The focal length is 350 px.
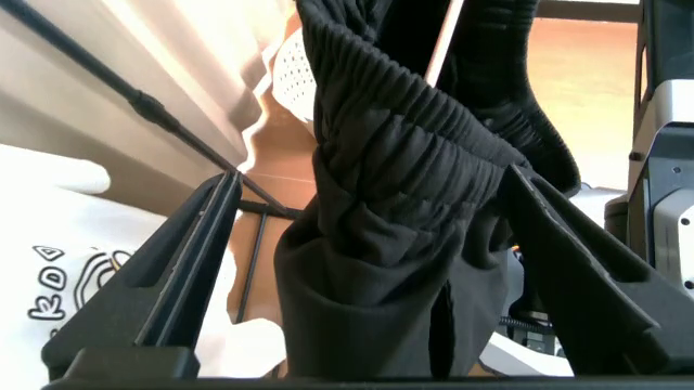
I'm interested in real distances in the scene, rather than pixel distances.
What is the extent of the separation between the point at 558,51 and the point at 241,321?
4.961 ft

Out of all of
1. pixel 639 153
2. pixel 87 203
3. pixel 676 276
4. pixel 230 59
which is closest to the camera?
pixel 676 276

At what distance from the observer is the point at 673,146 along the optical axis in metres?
0.378

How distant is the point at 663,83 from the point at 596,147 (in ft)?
3.258

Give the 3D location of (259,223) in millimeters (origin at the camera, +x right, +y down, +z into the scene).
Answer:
(-310, 107, 1285)

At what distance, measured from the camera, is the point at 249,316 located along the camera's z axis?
1.196 meters

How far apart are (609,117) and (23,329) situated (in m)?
1.588

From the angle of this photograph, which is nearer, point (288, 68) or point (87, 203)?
point (87, 203)

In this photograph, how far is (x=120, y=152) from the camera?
2.463ft

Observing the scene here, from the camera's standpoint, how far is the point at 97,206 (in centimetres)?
60.3

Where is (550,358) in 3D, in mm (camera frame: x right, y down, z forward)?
(503, 403, 860)

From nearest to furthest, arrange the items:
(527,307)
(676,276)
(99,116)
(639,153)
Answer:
1. (676,276)
2. (639,153)
3. (99,116)
4. (527,307)

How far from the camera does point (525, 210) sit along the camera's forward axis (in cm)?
14.4

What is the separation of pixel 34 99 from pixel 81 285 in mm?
318

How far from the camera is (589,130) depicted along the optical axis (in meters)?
1.232

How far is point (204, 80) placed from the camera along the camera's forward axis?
1.053 metres

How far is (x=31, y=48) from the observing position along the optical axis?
23.22 inches

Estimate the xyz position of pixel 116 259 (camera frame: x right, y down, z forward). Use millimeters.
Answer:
(-346, 99, 530)

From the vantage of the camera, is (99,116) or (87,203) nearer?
(87,203)

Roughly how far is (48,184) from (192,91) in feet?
1.711

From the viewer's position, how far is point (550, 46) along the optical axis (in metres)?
1.327

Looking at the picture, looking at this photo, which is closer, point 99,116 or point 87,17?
point 87,17

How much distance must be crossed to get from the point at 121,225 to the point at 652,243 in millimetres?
769
